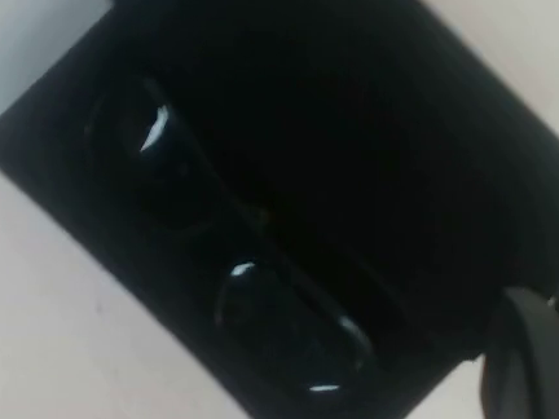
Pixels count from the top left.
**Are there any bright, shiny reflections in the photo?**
Yes, a few small white glints can be seen.

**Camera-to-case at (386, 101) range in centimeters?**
24.7

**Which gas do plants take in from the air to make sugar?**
Carbon dioxide

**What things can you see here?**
There is what looks like a pair of glasses on a large black rectangular item, a pale surface, and part of a dark gripper at the edge.

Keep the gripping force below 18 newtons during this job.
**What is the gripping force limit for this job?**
The gripping force must stay below 18 newtons.

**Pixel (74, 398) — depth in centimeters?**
28.7

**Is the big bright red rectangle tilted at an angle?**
It's tilted, but it's black, not red.

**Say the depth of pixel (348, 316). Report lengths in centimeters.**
25.8

